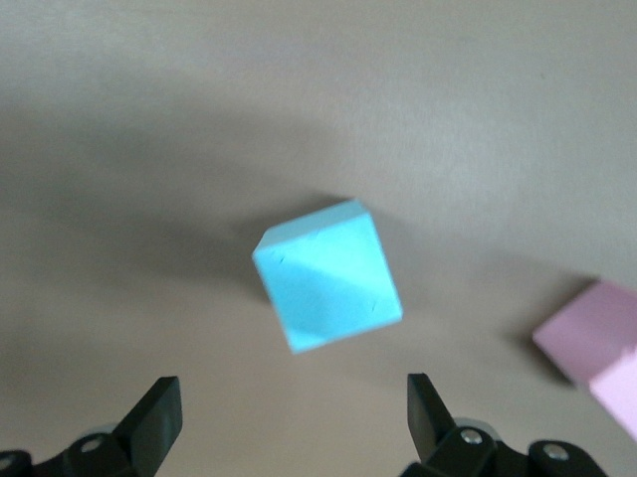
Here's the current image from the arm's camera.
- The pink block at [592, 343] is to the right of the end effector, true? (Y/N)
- Y.
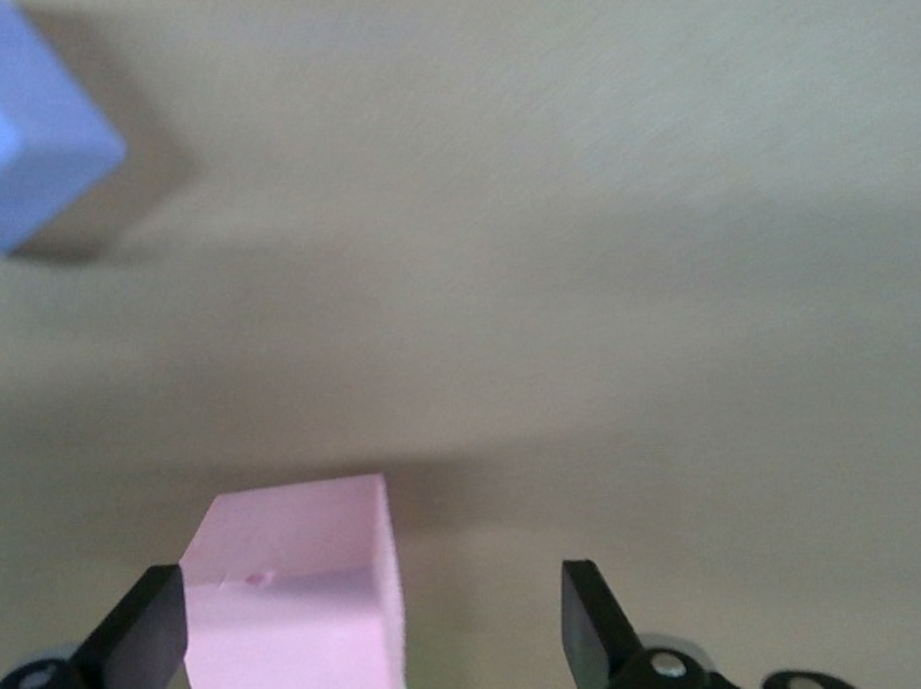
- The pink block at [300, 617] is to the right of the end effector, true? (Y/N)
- N.
